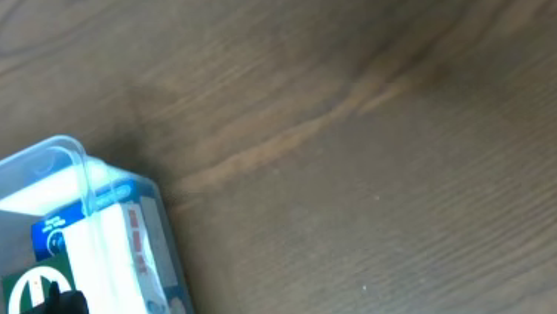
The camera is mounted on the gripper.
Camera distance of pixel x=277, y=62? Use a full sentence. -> From where the picture was taken, pixel x=277, y=62 is about 38.8 cm away.
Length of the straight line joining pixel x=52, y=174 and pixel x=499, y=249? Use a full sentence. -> The real-world distance between pixel x=52, y=174 and pixel x=499, y=249 is approximately 30.0 cm.
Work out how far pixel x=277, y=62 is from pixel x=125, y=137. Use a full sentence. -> The distance of pixel x=277, y=62 from pixel x=125, y=137 is about 14.7 cm.
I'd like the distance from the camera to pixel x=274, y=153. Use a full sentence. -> From the viewpoint of this photo, pixel x=274, y=153 is 37.4 cm away.
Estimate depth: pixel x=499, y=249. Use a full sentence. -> From the lens, pixel x=499, y=249 is about 30.3 cm away.
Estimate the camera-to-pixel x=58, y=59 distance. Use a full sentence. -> Relative to the camera, pixel x=58, y=59 sits at a depth of 46.9 cm.
